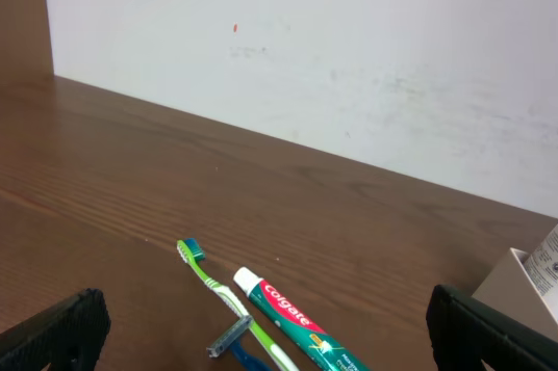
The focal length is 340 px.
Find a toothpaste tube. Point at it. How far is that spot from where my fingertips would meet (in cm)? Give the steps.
Where the fingertips would meet: at (256, 304), depth ≈ 9.5 cm
Toothpaste tube: at (283, 313), depth ≈ 27.6 cm
Ahead = object depth - fingertip depth = 27.6 - 9.5 = 18.1 cm
Right of the fingertips ≈ 2.0 cm
Down from the fingertips ≈ 7.2 cm
Straight-line distance = √(ahead² + right² + down²) = √(18.1² + 2.0² + 7.2²) = 19.6 cm
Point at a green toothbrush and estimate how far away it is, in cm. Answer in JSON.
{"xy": [188, 247], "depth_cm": 33.0}
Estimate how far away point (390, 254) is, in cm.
40.5
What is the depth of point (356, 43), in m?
0.52
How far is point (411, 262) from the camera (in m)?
0.40
